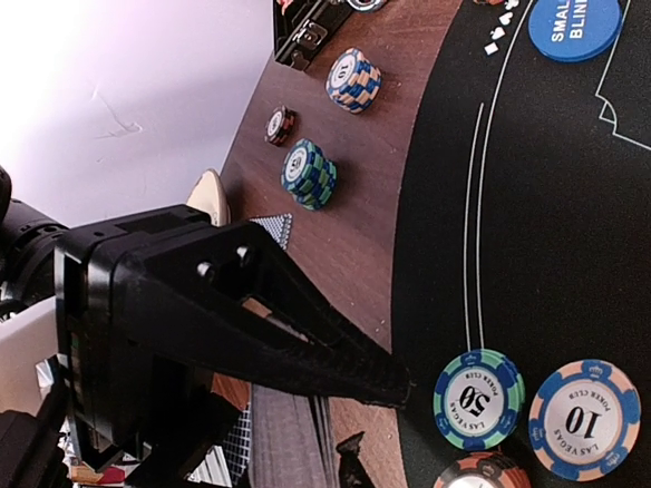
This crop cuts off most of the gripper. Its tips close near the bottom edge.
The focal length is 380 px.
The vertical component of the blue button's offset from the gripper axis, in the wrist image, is fourteen centimetres up.
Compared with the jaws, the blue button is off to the right.
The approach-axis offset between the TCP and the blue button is nine centimetres.
